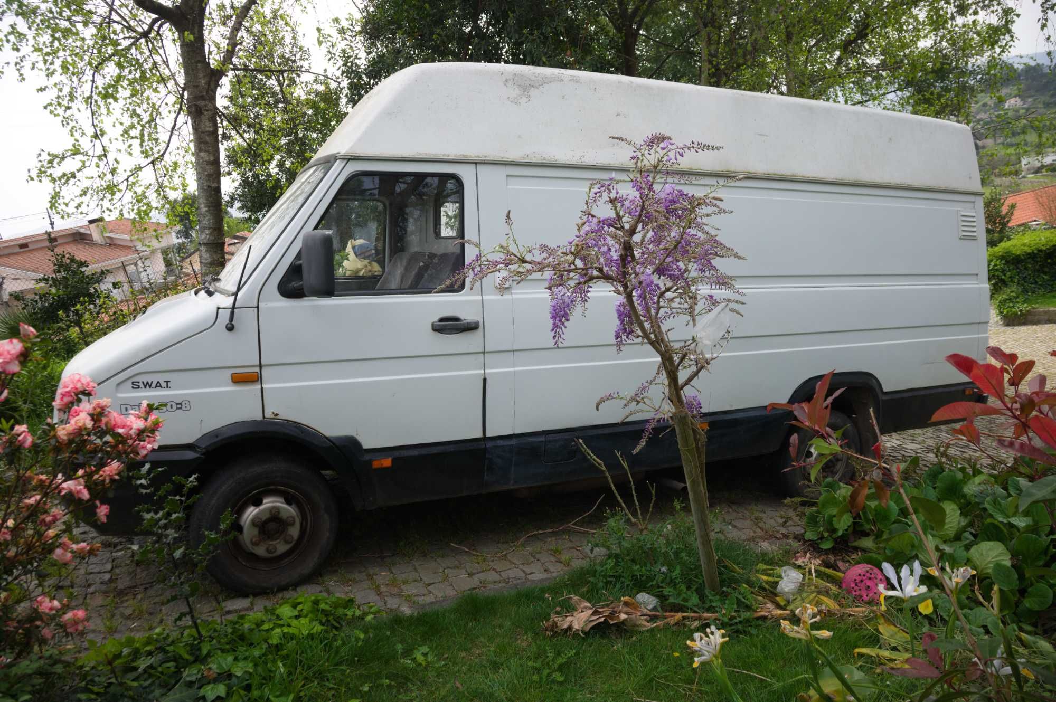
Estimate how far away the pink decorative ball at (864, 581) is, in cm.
313.7
